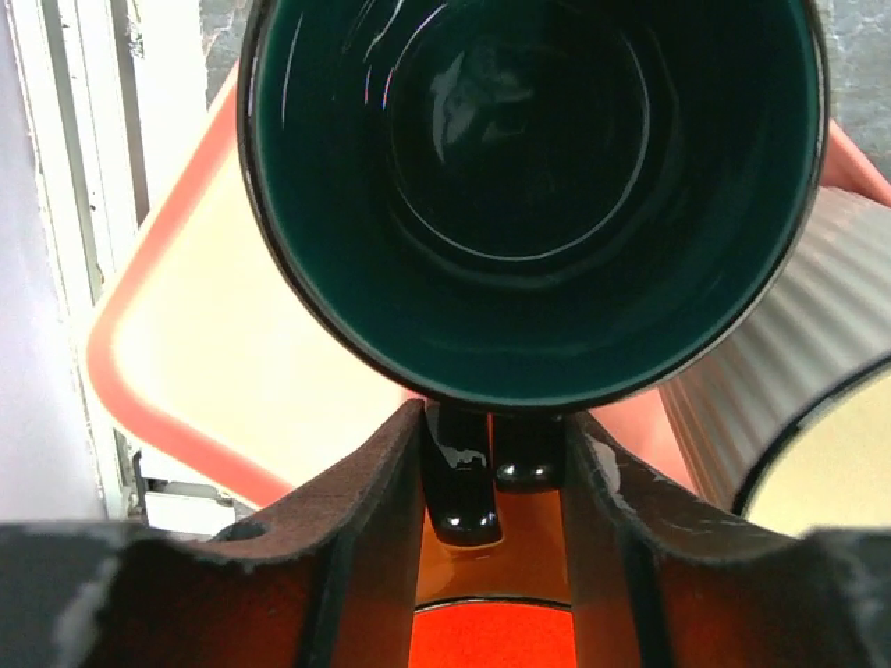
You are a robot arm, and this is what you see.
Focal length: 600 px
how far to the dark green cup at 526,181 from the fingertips 5.7 centimetres
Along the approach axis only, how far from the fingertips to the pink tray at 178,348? 4.5 centimetres
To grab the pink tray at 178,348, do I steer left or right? Left
